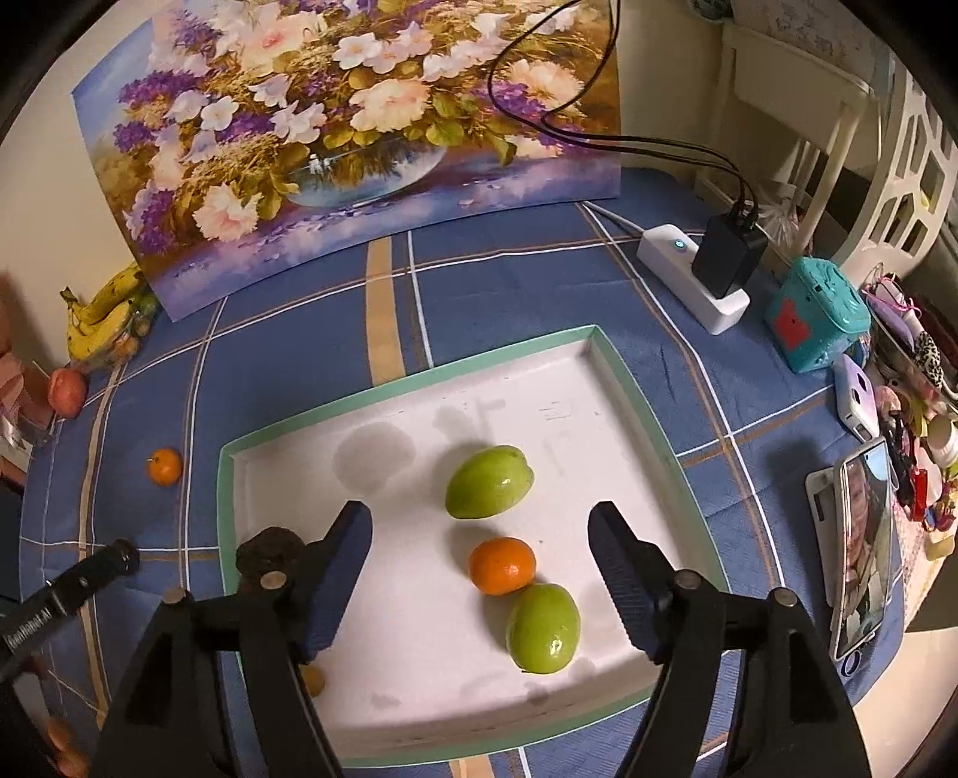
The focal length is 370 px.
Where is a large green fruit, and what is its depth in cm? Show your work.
Pixel: (497, 476)
Endpoints: (445, 506), (526, 462)
Apparent size = sqrt((526 - 445)**2 + (506 - 462)**2) = 92 px
Actual size ~ 5.1 cm
Distance = focal length * actual size / apparent size = 370 * 5.1 / 92 = 20.5 cm
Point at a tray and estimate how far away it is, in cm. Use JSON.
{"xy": [424, 681], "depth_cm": 17.1}
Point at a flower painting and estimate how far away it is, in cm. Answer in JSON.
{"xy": [257, 139], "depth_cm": 23.4}
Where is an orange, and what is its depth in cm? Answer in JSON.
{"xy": [500, 563], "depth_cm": 17.3}
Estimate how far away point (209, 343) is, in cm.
31.4
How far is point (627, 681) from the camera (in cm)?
15.9
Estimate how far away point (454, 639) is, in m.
0.18
